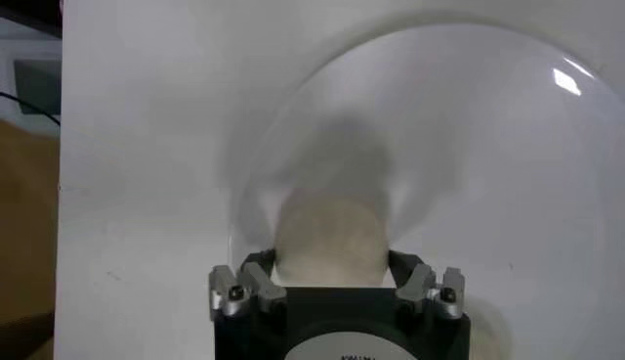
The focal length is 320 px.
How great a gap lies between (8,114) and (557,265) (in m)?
1.11

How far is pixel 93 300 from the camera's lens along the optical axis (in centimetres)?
24.0

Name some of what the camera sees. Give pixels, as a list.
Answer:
- bun [327,230]

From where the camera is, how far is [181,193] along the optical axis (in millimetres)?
242

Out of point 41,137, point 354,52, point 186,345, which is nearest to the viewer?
point 354,52

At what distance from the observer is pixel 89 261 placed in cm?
23.9

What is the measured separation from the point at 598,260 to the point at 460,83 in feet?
0.57

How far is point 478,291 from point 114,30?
33.8 cm

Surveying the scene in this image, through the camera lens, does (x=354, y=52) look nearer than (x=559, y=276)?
Yes

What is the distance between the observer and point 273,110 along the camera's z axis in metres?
0.24

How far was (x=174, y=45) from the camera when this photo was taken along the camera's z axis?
24.1cm

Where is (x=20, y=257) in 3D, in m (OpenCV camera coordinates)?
(-0.898, 0.224, 0.978)

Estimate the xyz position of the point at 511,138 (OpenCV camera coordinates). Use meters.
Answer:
(0.148, -0.034, 0.243)

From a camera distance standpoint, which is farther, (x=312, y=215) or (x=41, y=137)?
(x=41, y=137)

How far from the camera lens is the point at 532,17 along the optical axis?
24.8 cm

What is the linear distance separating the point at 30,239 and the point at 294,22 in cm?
115.4

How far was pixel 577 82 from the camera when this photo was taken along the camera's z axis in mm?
231

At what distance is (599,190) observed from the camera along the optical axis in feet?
0.81
